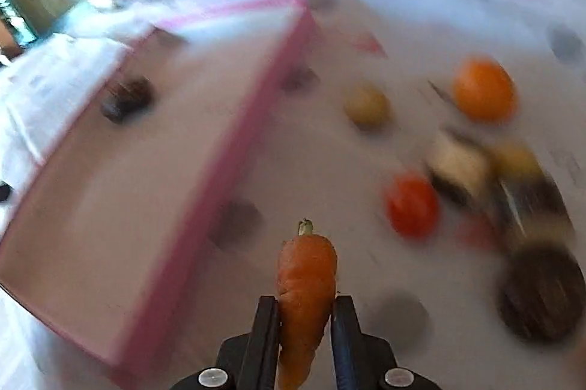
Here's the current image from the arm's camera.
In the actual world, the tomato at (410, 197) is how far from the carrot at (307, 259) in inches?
2.7 inches
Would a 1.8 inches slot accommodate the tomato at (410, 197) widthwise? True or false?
True
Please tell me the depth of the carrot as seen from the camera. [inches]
4.6 inches
